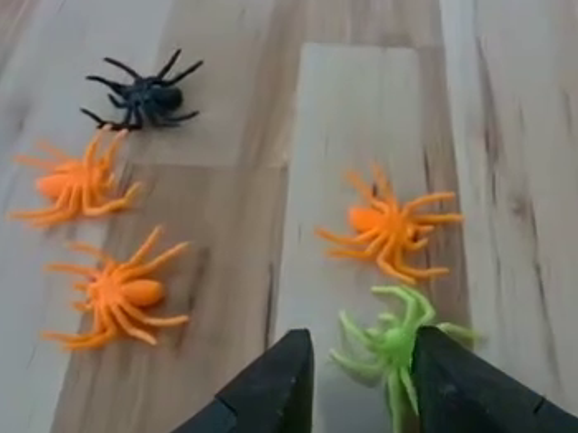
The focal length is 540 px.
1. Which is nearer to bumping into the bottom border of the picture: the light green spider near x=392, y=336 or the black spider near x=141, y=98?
the light green spider
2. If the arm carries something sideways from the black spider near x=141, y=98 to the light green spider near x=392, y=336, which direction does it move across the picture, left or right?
right
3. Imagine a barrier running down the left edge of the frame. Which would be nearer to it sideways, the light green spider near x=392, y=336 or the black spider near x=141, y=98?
the black spider
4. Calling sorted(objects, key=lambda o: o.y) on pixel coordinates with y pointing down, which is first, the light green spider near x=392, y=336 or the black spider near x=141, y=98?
the black spider
